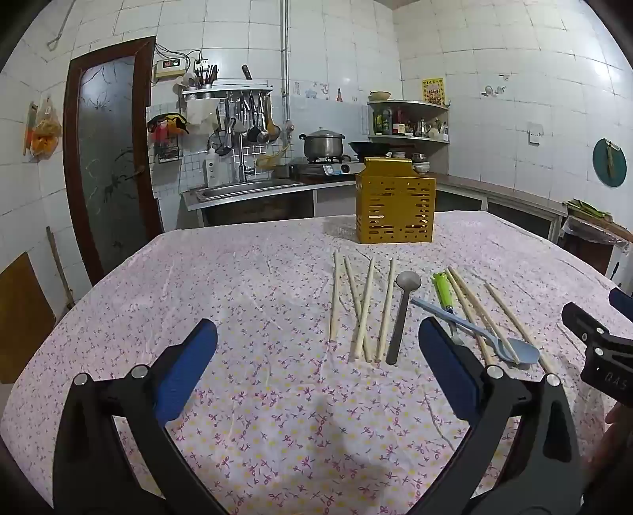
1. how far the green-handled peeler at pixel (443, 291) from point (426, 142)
222.0 centimeters.
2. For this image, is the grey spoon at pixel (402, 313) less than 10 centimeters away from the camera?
No.
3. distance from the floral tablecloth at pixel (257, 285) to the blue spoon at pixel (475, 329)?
28.0 centimeters.
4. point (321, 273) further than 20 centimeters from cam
Yes.
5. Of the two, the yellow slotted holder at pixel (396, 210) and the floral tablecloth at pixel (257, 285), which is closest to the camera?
The floral tablecloth.
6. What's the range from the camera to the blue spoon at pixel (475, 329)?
21.0 centimeters.
